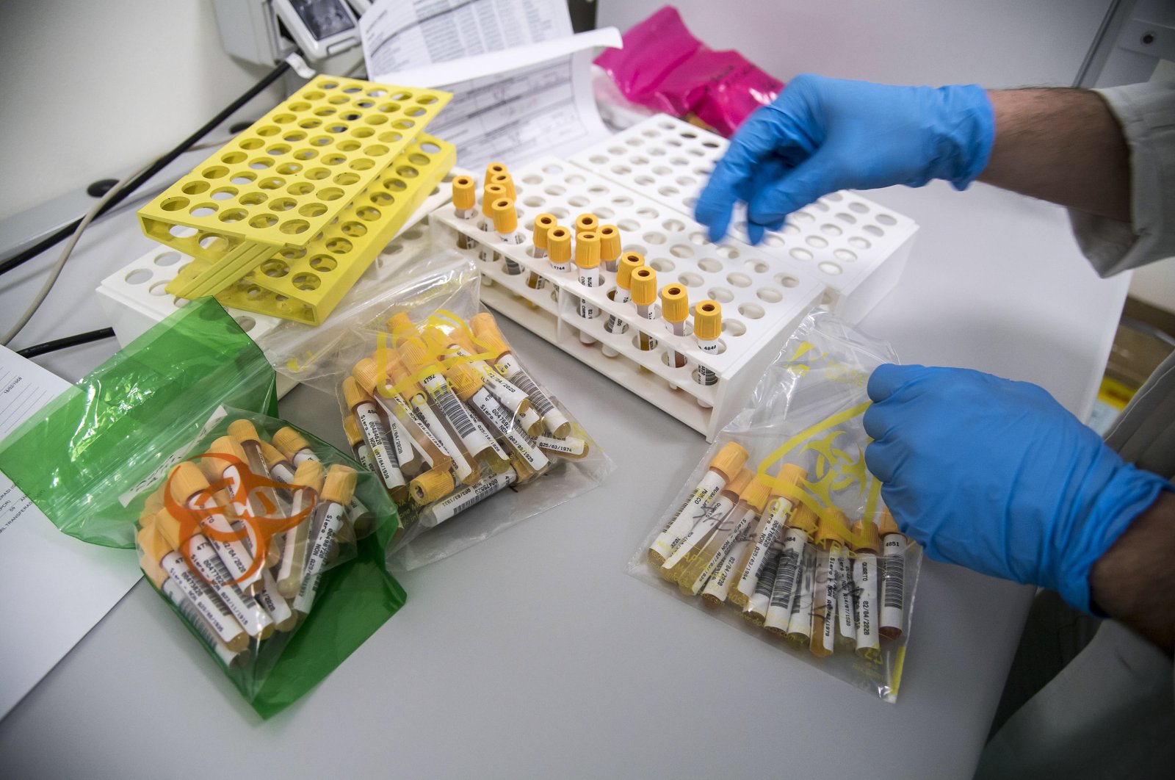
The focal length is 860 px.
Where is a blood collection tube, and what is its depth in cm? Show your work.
Pixel: (229, 542)
Edges: (175, 466), (291, 629)
Size in pixels = √((291 − 175)² + (629 − 466)²) = 200 px
Physical size ≈ 9.7 cm
Distance = focal length × physical size / size in pixels = 860 × 9.7 / 200 = 41.7 cm
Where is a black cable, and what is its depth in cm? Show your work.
Pixel: (66, 342)
Edges: (17, 354), (113, 330)
Size in pixels = √((113 − 17)² + (354 − 330)²) = 99 px
Physical size ≈ 6.2 cm
Distance = focal length × physical size / size in pixels = 860 × 6.2 / 99 = 53.9 cm
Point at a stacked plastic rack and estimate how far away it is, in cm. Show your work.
Pixel: (685, 258)
Edges: (435, 229), (886, 289)
Size in pixels = √((886 − 435)² + (289 − 229)²) = 455 px
Physical size ≈ 30.7 cm
Distance = focal length × physical size / size in pixels = 860 × 30.7 / 455 = 58.0 cm
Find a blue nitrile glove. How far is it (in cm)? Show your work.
Pixel: (845, 147)
Edges: (706, 184), (993, 112)
Size in pixels = √((993 − 706)² + (184 − 112)²) = 296 px
Physical size ≈ 18.3 cm
Distance = focal length × physical size / size in pixels = 860 × 18.3 / 296 = 53.2 cm
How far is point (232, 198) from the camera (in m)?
0.501
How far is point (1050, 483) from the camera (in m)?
0.414
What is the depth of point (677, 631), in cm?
44.1
